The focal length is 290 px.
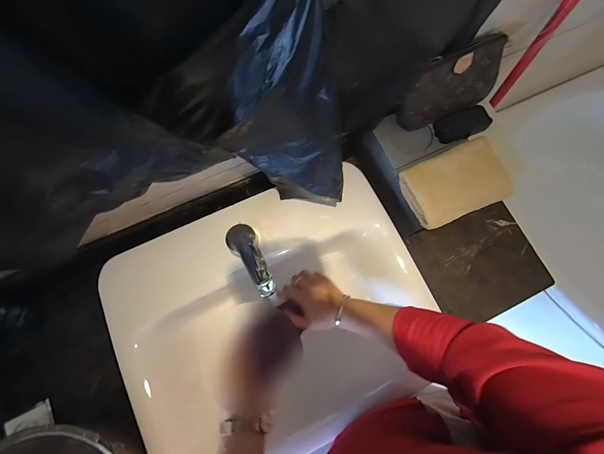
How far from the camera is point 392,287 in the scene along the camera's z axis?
57.9cm

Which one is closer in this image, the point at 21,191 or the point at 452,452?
the point at 452,452

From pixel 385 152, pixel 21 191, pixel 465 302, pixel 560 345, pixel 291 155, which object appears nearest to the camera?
pixel 21 191

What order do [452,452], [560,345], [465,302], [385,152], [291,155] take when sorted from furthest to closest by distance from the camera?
[560,345] > [465,302] > [385,152] > [291,155] > [452,452]

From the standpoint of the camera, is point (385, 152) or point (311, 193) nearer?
point (311, 193)

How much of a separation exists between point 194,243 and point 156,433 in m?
0.32

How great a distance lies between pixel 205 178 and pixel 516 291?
0.72 metres

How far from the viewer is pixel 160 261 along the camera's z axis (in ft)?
1.87

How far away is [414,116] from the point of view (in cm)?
55.9

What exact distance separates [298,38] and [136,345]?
0.54 meters

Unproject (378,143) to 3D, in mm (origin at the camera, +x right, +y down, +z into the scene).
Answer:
(149, -163, 570)

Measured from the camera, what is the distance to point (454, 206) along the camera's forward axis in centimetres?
52.3

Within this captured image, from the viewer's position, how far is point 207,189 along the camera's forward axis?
1.857 ft

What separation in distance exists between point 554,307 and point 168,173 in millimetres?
1171

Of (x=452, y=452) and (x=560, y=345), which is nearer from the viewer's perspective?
(x=452, y=452)

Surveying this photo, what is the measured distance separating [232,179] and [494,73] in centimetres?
54.4

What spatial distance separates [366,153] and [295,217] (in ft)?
0.69

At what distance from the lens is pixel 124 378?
19.06 inches

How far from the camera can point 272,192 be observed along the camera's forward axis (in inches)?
24.24

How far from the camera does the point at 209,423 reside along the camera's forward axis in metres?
0.52

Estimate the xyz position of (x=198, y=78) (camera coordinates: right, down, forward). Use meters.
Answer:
(-0.104, -0.148, 0.292)

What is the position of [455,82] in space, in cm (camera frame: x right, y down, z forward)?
(28.6, -26.9, 54.6)

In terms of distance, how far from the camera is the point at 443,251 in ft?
2.21
